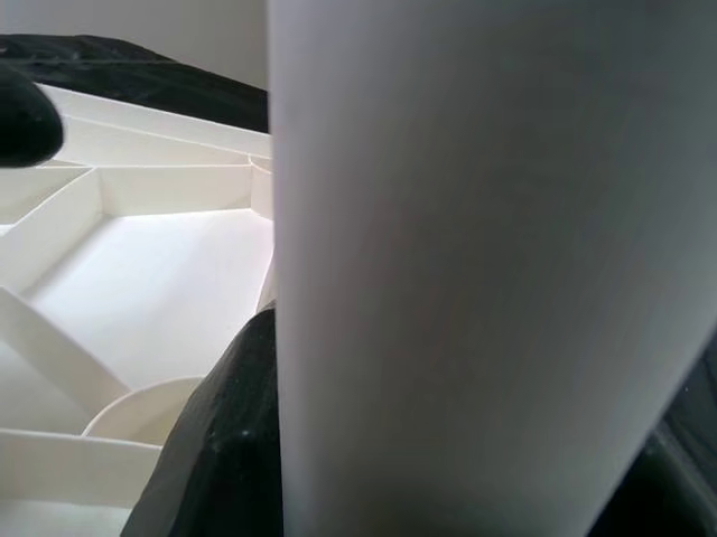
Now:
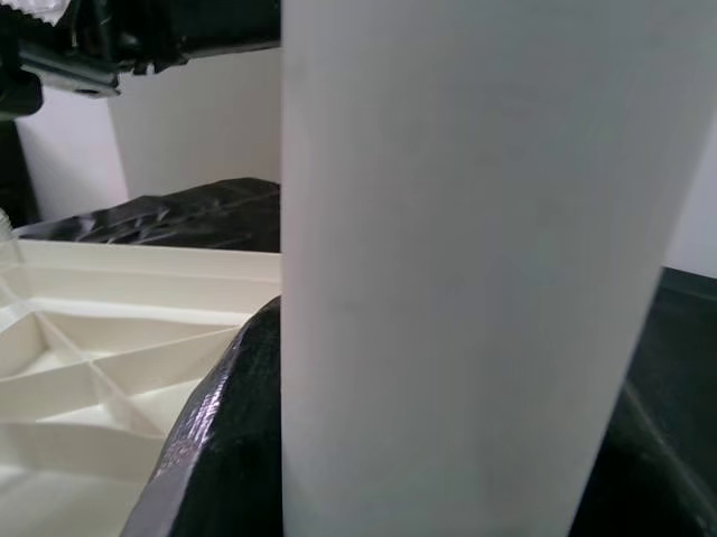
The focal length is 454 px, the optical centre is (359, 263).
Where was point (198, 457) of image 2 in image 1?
on the gripper
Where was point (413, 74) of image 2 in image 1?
out of view
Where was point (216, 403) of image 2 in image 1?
on the gripper
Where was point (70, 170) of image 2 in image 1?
out of view
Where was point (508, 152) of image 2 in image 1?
out of view
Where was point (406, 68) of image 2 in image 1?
out of view
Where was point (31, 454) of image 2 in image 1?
out of view
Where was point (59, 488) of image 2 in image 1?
out of view
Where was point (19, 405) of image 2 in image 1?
out of view
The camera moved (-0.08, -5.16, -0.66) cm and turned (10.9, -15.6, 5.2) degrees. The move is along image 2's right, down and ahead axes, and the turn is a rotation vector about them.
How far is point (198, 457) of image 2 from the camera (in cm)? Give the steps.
Same point in image 1: it moves with the camera, so can't triangulate
Depth by eye ≈ 5.3 cm
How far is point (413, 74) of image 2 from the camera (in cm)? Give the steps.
Same point in image 1: out of view, so can't triangulate
Depth by eye ≈ 4.2 cm
